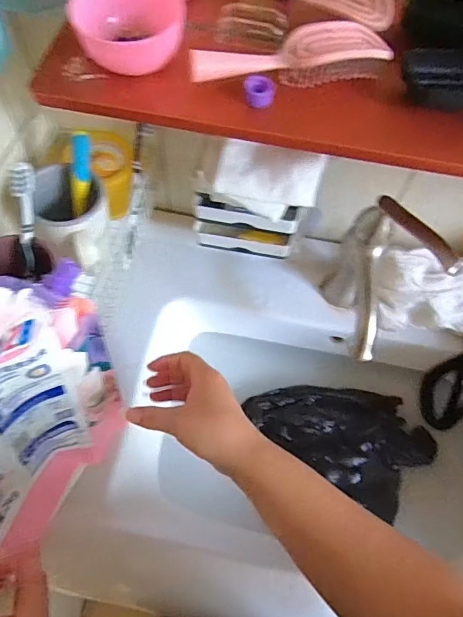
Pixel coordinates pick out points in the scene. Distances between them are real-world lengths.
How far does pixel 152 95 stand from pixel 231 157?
93mm

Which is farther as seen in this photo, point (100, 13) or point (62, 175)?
point (62, 175)

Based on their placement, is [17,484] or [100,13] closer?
[100,13]

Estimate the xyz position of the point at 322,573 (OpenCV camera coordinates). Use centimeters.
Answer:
(6.7, 19.3, 30.7)

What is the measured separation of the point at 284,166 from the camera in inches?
16.31

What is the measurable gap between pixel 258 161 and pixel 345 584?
363 mm

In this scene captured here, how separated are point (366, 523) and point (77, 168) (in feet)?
1.359

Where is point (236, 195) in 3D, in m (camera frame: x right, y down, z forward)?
(0.005, -0.116, 0.430)

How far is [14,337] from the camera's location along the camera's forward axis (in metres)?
0.304

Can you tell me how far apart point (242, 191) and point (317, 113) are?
100 mm

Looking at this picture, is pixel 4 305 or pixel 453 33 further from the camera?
pixel 453 33

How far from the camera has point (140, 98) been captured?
14.26 inches

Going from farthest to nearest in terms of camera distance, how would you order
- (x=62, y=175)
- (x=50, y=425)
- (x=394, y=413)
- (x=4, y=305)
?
(x=394, y=413)
(x=62, y=175)
(x=50, y=425)
(x=4, y=305)

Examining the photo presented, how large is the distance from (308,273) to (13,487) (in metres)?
0.437

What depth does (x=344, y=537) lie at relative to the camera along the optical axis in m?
0.299

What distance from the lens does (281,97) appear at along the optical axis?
36.7 cm

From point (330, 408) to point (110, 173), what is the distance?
41.9 centimetres

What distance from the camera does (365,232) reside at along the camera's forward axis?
466mm

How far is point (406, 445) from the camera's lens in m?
0.573

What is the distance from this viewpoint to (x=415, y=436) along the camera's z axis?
584mm

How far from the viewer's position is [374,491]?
531mm

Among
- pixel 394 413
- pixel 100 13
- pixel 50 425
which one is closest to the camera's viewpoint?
pixel 100 13

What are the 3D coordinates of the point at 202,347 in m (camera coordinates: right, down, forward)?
(-0.053, 0.071, 0.765)
